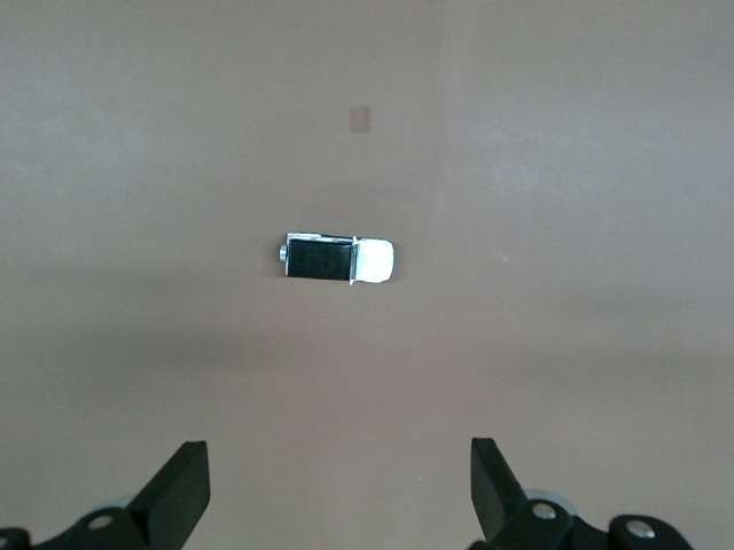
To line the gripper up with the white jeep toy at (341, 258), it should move 2 cm left and 6 cm up.
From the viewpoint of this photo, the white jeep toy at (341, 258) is 50 cm away.
